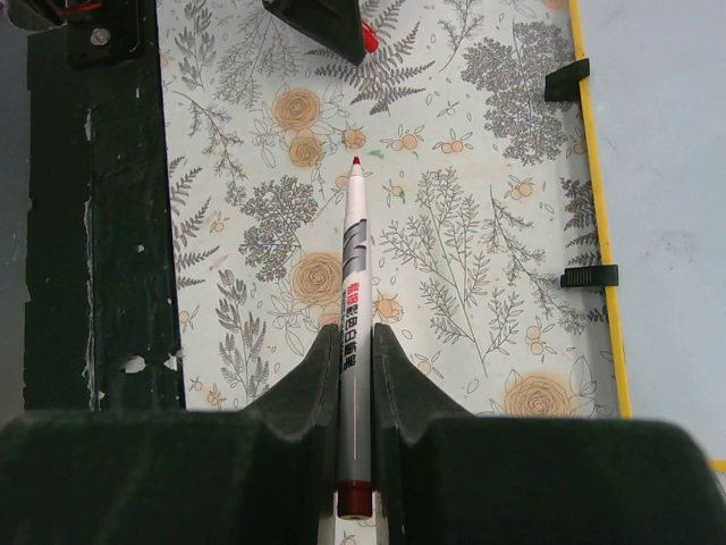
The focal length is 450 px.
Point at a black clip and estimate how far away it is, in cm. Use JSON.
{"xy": [563, 82], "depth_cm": 31.8}
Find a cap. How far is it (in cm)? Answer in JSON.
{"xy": [354, 493], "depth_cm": 10.5}
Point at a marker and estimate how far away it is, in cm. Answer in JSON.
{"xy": [356, 312], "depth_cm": 13.9}
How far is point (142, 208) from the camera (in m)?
0.361
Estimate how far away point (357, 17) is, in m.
0.320
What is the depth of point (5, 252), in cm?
36.1
